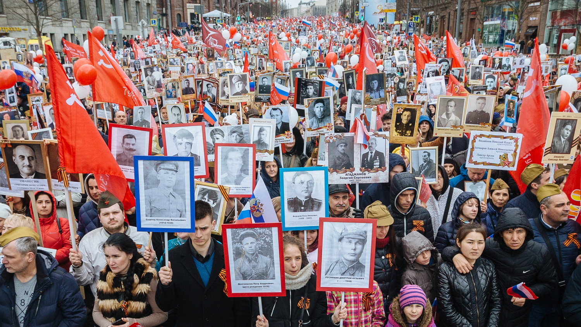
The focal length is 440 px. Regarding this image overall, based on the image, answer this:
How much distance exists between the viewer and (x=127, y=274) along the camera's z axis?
3293 mm

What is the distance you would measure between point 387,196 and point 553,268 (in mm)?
2057

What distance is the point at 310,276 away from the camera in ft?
10.5

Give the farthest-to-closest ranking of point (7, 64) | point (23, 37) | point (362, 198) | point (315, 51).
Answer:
1. point (23, 37)
2. point (315, 51)
3. point (7, 64)
4. point (362, 198)

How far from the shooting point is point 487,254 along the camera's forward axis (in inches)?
144

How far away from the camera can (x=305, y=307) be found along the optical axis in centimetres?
317

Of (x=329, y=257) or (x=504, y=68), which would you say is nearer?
(x=329, y=257)

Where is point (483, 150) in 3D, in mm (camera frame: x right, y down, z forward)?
(2266, -154, 5102)

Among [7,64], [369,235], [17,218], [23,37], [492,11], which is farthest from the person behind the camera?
[492,11]

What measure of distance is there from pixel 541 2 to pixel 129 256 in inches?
1504

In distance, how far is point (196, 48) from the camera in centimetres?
2764

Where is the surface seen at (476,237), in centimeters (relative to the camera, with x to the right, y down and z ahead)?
(147, 58, 345)

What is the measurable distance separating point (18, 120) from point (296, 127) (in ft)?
13.3

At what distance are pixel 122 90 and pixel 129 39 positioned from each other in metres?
42.6

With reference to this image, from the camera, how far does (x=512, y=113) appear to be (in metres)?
7.99

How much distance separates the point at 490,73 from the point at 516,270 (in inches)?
382

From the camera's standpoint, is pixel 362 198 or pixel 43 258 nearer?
pixel 43 258

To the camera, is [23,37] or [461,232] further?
[23,37]

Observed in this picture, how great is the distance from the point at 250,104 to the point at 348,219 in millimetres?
7770

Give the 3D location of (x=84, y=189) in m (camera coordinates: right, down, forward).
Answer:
(-2.06, 0.26, 4.35)

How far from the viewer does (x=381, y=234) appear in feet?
12.0

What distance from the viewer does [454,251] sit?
3.59m

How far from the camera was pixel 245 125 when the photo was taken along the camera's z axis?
18.1 feet
